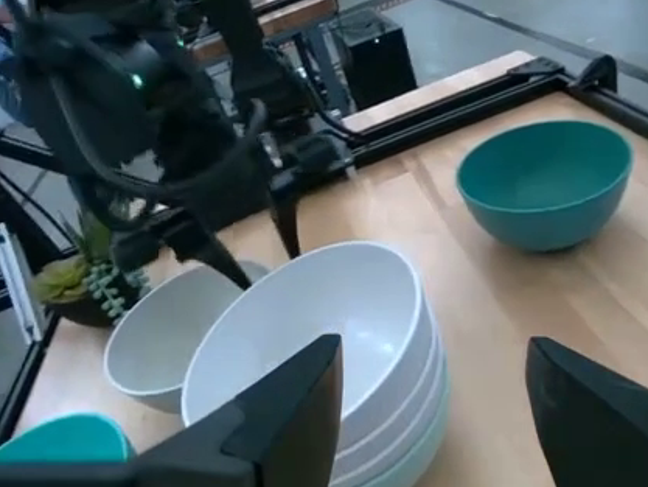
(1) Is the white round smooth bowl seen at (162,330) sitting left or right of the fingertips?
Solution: Left.
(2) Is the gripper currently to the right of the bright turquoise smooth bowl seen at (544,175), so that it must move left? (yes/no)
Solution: No.
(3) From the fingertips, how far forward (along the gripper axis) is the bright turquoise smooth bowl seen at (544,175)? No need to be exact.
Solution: 0.42 m.
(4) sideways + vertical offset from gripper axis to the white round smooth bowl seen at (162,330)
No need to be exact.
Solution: 0.22 m to the left; 0.15 m down.
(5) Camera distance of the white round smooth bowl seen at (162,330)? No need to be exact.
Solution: 0.45 m.
